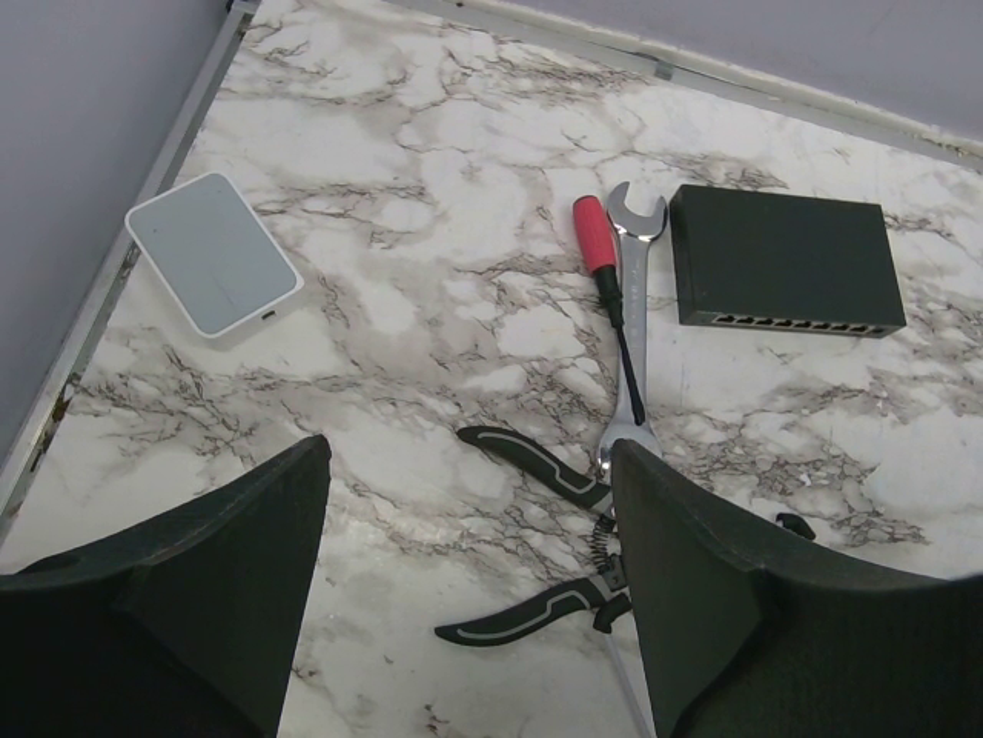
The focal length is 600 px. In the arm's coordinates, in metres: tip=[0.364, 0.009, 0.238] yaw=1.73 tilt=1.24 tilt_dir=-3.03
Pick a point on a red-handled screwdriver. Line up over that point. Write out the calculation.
Red-handled screwdriver: at (595, 237)
Going straight down, the gripper lands at: (431, 539)
Gap right in the image: about 0.104 m
Gap up in the image: about 0.202 m
Image right, in the arm's axes = (cos(yaw), sin(yaw)) = (cos(1.73), sin(1.73)) = (-0.159, 0.987)
Image up, in the arm's axes = (-sin(yaw), cos(yaw)) = (-0.987, -0.159)
Move = gap right * image right + gap up * image up = 0.104 * (-0.159, 0.987) + 0.202 * (-0.987, -0.159) = (-0.216, 0.071) m
Goal = tip + move = (0.364, 0.009) + (-0.216, 0.071) = (0.148, 0.080) m
Length of the move = sqrt((-0.216)^2 + 0.071^2) = 0.227 m
Lined up before moving (within 0.02 m)? 0.227 >= 0.02, so no
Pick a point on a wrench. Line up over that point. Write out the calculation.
Wrench: at (636, 229)
Going straight down, the gripper lands at: (431, 539)
Gap right in the image: about 0.139 m
Gap up in the image: about 0.217 m
Image right, in the arm's axes = (cos(yaw), sin(yaw)) = (cos(1.73), sin(1.73)) = (-0.159, 0.987)
Image up, in the arm's axes = (-sin(yaw), cos(yaw)) = (-0.987, -0.159)
Move = gap right * image right + gap up * image up = 0.139 * (-0.159, 0.987) + 0.217 * (-0.987, -0.159) = (-0.236, 0.103) m
Goal = tip + move = (0.364, 0.009) + (-0.236, 0.103) = (0.128, 0.112) m
Length of the move = sqrt((-0.236)^2 + 0.103^2) = 0.257 m
Lined up before moving (within 0.02 m)? 0.257 >= 0.02, so no
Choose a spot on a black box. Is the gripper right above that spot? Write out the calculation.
Black box: at (784, 262)
Going straight down, the gripper lands at: (431, 539)
Gap right in the image: about 0.238 m
Gap up in the image: about 0.188 m
Image right, in the arm's axes = (cos(yaw), sin(yaw)) = (cos(1.73), sin(1.73)) = (-0.159, 0.987)
Image up, in the arm's axes = (-sin(yaw), cos(yaw)) = (-0.987, -0.159)
Move = gap right * image right + gap up * image up = 0.238 * (-0.159, 0.987) + 0.188 * (-0.987, -0.159) = (-0.223, 0.205) m
Goal = tip + move = (0.364, 0.009) + (-0.223, 0.205) = (0.141, 0.214) m
Length of the move = sqrt((-0.223)^2 + 0.205^2) = 0.303 m
Lined up (within 0.02 m)? 0.303 >= 0.02, so no
